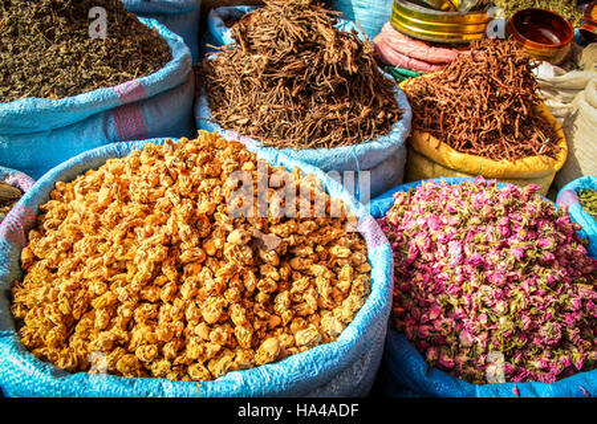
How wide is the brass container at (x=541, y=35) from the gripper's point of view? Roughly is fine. approximately 21 cm
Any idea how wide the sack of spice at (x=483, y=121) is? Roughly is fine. approximately 38 cm
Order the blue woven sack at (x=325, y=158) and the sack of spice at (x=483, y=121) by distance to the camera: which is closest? the blue woven sack
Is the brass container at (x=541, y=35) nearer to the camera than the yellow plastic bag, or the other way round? the yellow plastic bag
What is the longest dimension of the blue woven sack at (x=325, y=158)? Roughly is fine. approximately 50 cm
